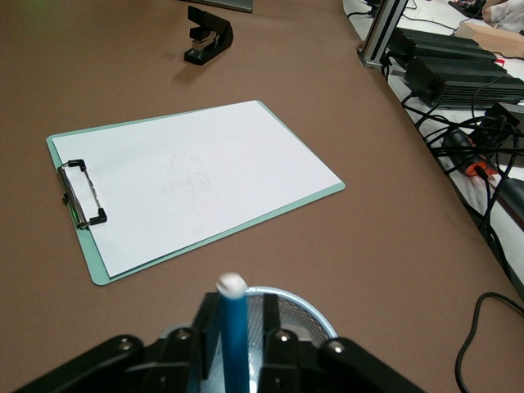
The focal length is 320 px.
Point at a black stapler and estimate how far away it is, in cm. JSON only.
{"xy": [211, 37], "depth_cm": 59.3}
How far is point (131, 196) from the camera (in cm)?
33.9
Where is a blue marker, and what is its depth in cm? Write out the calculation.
Position in the image: (232, 286)
Edges: (221, 333), (247, 332)
Size in pixels = √((247 - 221)² + (333 - 332)²) = 26 px
True size ≈ 1.3 cm
Depth = focal length · true size / size in pixels = 320 · 1.3 / 26 = 16.0 cm
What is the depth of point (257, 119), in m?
0.489
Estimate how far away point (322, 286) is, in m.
0.312
